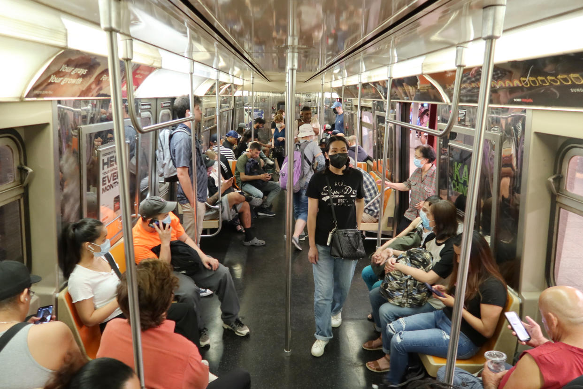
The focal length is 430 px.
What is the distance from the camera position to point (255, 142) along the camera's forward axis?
6.72 metres

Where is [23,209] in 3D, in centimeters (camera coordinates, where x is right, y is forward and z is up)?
(-180, 290, -10)

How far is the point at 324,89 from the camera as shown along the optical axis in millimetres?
16438

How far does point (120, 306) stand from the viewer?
2107mm

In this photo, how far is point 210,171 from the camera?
6684 mm

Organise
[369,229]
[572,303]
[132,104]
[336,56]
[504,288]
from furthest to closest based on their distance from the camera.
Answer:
[369,229] → [336,56] → [504,288] → [572,303] → [132,104]

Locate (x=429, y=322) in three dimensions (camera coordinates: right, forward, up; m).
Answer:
(1.03, 3.20, -0.95)

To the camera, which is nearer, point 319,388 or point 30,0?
point 30,0

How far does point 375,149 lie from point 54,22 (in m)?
6.24

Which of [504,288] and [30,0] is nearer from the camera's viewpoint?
[30,0]

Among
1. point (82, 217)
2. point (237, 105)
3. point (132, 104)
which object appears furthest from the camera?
point (237, 105)

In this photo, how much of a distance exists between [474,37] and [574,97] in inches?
25.1

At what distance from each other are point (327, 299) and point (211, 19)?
230 centimetres

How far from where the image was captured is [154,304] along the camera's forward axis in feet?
7.01

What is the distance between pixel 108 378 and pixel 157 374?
711 mm

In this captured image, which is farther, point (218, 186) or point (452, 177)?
point (218, 186)

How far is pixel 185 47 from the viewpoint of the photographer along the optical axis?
3.39 meters

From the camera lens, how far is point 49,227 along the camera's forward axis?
2.98 m

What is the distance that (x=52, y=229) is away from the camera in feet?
9.79

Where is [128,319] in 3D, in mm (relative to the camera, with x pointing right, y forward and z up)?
(-811, 2148, -623)

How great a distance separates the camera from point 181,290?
11.7ft

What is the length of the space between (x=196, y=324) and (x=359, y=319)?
1.82 m

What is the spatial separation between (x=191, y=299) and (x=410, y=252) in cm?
183
